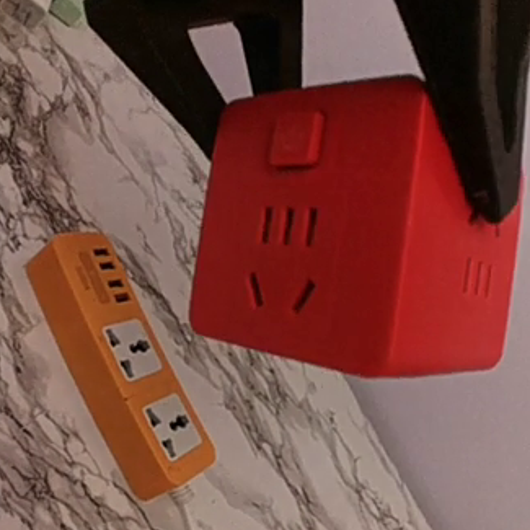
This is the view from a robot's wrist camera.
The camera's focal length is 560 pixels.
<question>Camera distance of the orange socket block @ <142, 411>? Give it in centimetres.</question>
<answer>29.1 centimetres</answer>
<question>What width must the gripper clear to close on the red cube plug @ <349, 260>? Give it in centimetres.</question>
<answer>7.7 centimetres</answer>
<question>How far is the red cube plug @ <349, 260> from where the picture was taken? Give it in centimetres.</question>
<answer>10.7 centimetres</answer>
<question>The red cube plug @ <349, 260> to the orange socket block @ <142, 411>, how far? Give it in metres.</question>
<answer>0.223 metres</answer>
